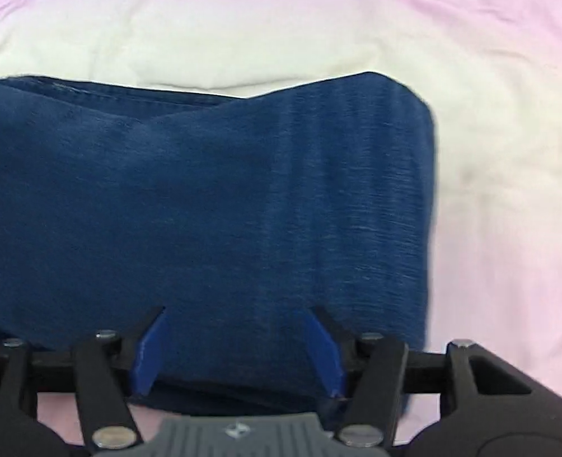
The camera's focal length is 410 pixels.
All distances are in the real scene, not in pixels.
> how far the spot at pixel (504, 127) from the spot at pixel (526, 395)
291 millimeters
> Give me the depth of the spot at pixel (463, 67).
333 millimeters
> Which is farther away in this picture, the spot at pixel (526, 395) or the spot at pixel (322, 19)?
the spot at pixel (322, 19)
